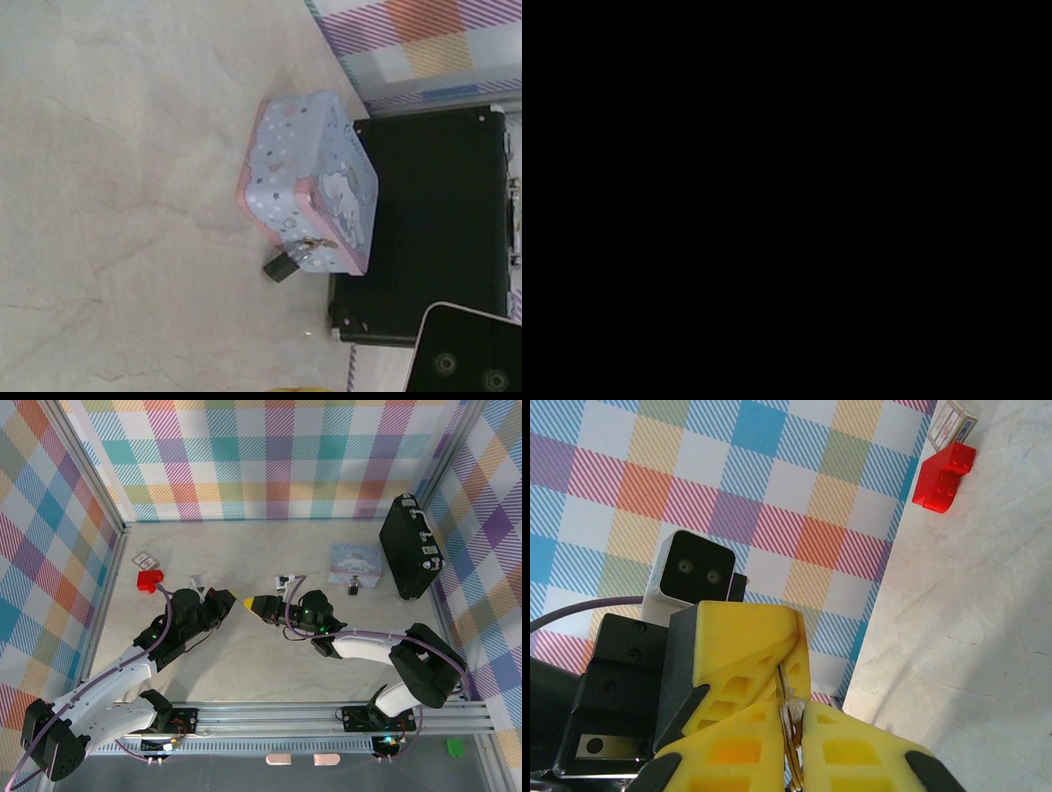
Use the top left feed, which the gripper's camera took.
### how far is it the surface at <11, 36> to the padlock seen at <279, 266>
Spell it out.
Thirty-two centimetres.

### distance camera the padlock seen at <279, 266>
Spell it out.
Fifty-four centimetres.

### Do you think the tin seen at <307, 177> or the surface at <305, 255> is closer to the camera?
The tin seen at <307, 177>.

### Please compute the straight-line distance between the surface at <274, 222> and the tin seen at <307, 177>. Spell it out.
Seven centimetres.

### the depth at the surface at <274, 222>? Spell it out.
Fifty-two centimetres.

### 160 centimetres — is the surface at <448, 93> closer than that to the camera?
Yes.

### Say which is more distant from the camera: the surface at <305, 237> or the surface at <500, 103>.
The surface at <500, 103>.

